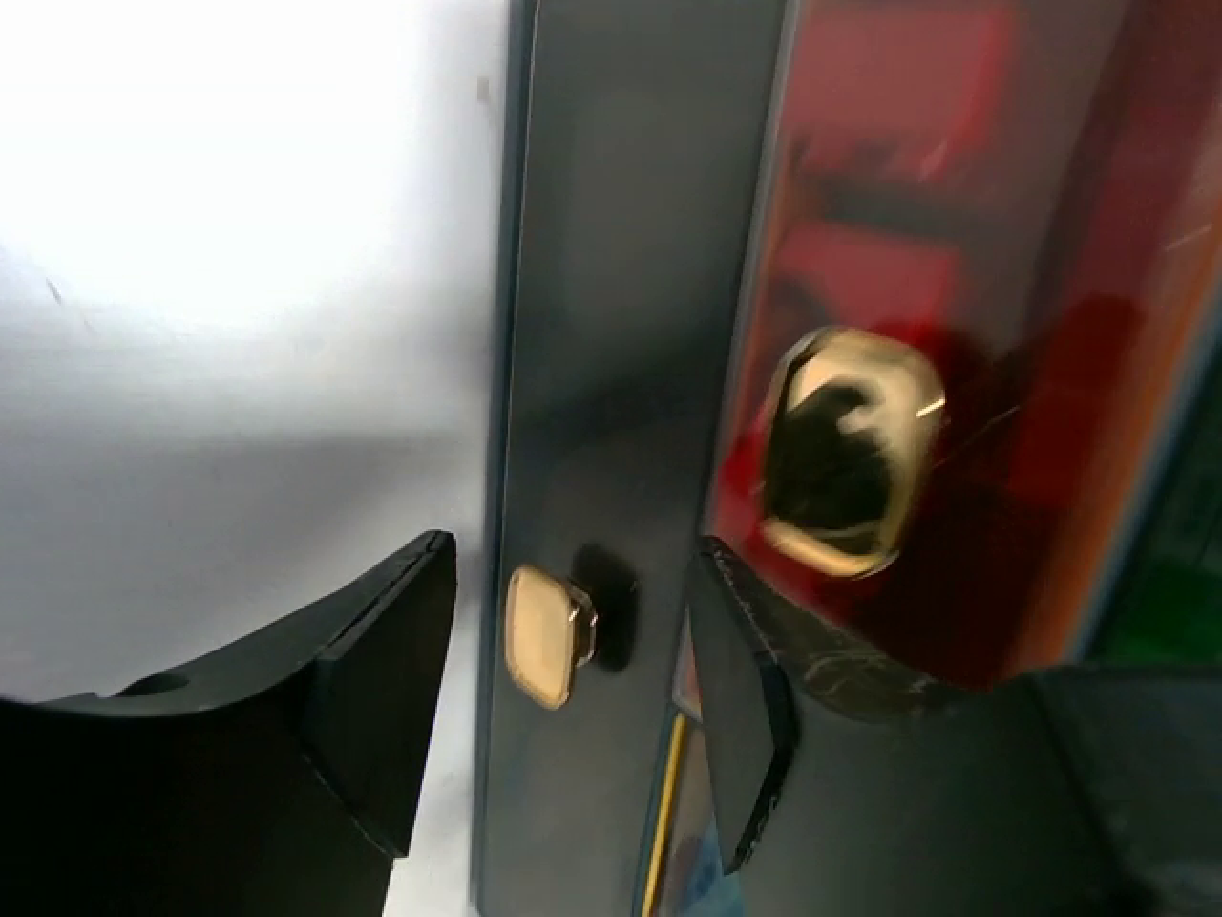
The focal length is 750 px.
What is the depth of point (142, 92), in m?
0.140
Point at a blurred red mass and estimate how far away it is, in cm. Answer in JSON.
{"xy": [898, 86], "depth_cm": 12.5}
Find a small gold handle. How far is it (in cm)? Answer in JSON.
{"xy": [552, 637], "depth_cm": 20.4}
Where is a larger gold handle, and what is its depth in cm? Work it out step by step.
Pixel: (850, 453)
Endpoints: (809, 566), (877, 335)
Size in pixels = sqrt((877 - 809)**2 + (566 - 335)**2) = 241 px
Physical size ~ 4.4 cm
Distance = focal length * physical size / size in pixels = 750 * 4.4 / 241 = 13.7 cm
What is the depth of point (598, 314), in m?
0.185
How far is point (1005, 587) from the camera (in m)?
0.129
